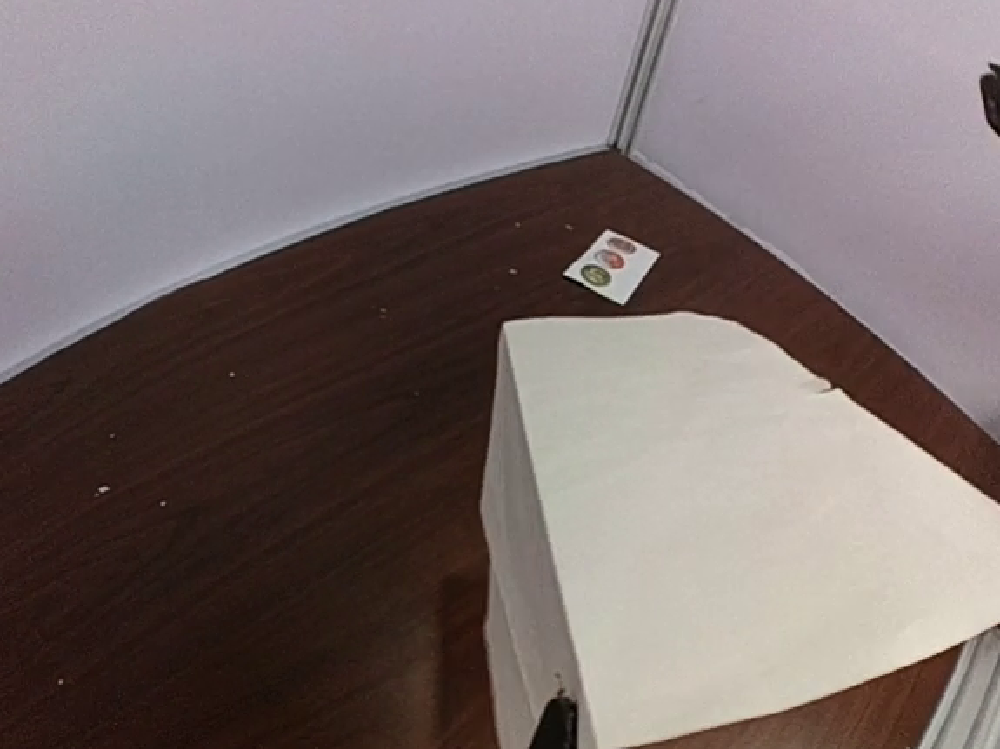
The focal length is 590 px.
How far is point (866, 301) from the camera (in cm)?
68.5
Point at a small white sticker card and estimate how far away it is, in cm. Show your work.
Location: (616, 263)
Edges: (586, 250), (641, 280)
Size in the image = sqrt((641 - 586)^2 + (280 - 250)^2) = 63 px
Physical size: about 6.7 cm
Depth = focal length * physical size / size in the image = 590 * 6.7 / 63 = 62.7 cm
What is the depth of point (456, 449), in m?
0.418
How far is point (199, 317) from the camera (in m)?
0.442
